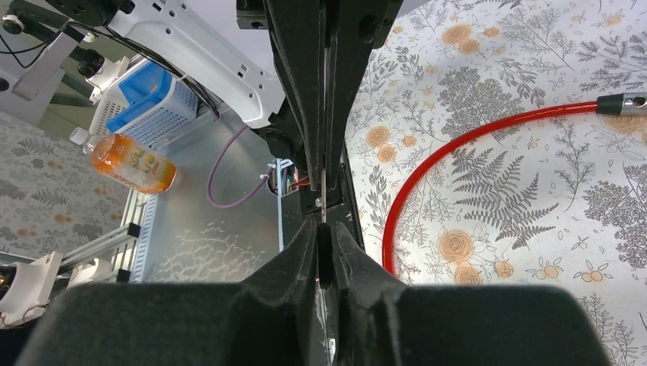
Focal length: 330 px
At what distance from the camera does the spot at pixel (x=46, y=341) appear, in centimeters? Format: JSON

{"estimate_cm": 3.1}

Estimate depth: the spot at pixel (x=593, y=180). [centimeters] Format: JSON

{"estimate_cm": 35.7}

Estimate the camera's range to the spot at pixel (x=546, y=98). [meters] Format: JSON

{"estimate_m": 0.423}

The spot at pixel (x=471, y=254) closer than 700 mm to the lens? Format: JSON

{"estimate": true}

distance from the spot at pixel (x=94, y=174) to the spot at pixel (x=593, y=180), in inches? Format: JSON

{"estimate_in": 94.9}

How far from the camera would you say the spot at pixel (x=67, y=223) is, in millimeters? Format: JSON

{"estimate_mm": 1817}

